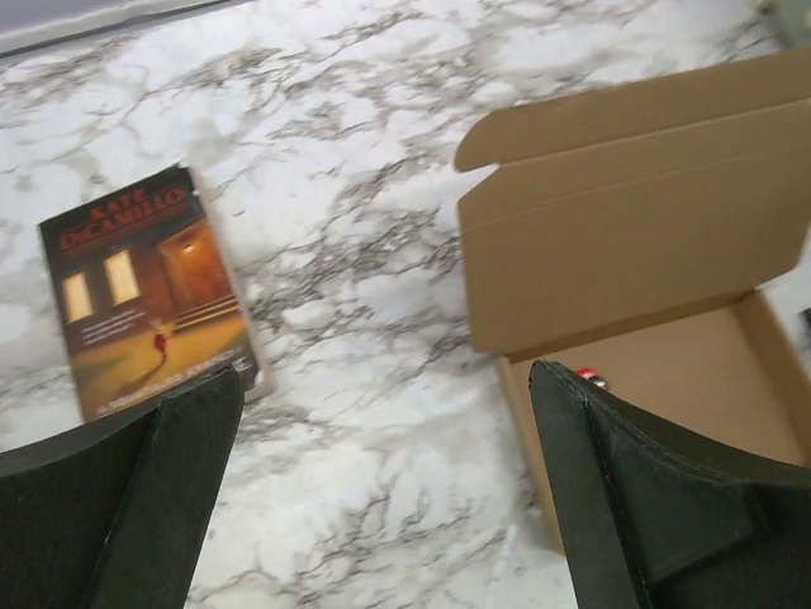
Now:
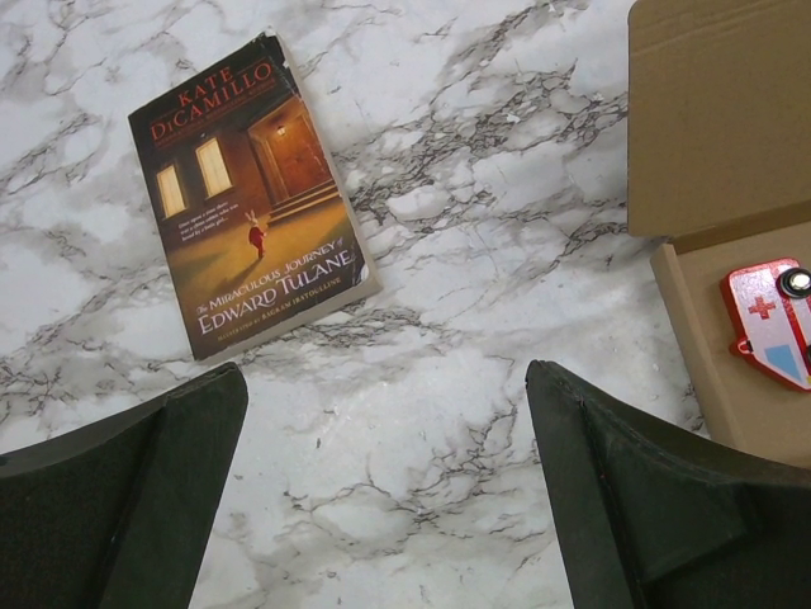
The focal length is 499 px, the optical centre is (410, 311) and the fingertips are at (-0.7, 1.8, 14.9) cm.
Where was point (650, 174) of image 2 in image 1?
[484, 307]
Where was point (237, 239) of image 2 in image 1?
[141, 344]
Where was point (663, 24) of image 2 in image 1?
[481, 211]
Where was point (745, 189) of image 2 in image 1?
[554, 318]
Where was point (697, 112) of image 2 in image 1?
[513, 265]
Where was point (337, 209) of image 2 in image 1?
[237, 321]
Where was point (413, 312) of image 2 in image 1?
[302, 411]
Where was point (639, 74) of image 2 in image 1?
[468, 241]
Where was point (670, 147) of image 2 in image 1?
[497, 289]
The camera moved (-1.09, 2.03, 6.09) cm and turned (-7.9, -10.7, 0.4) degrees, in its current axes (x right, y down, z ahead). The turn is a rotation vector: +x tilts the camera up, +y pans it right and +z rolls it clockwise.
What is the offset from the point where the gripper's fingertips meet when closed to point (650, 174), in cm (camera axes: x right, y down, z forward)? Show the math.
Same point in image 1: (484, 307)
Lens distortion: small
With the camera's turn undone = (484, 307) rotated by (7.9, 10.7, -0.4) degrees = (584, 235)
Parallax in x = 584 - 650 = -66 px
Pixels from centre = 584 - 410 = 174 px
Depth = (focal length * move right - pixels from centre * move ahead) / parallax = (499 * (-1.09) - 174 * 6.09) / (-66) = (-543.91 - 1059.66) / (-66) = -1603.57 / (-66) = 24.3 cm
Right of the camera: about 11.8 cm
Down from the camera: about -6.7 cm
From the fingertips = (right, down, depth) - fingertips = (11.8, -6.7, 24.3) - (-0.7, 1.8, 14.9) = (12.5, -8.5, 9.4) cm
Would closing now pinch that exact spot? no
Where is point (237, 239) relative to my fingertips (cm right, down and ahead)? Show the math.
Same point in image 1: (141, 344)
Lens distortion: small
With the camera's turn undone = (141, 344) rotated by (7.9, 10.7, -0.4) degrees = (251, 276)
Parallax in y = 276 - 239 = 37 px
Pixels from centre = 276 - 311 = -35 px
Depth = (focal length * move down - pixels from centre * move ahead) / parallax = (499 * 2.03 - (-35) * 6.09) / 37 = (1012.97 - (-213.15)) / 37 = 1226.12 / 37 = 33.1 cm
Right of the camera = (x - centre x) * depth / focal length = (237 - 410) * 33.1 / 499 = -11.5 cm
Down from the camera = (y - centre y) * depth / focal length = (239 - 311) * 33.1 / 499 = -4.8 cm
From the fingertips = (right, down, depth) - fingertips = (-11.5, -4.8, 33.1) - (-0.7, 1.8, 14.9) = (-10.8, -6.6, 18.2) cm
Would closing now pinch that exact spot? no
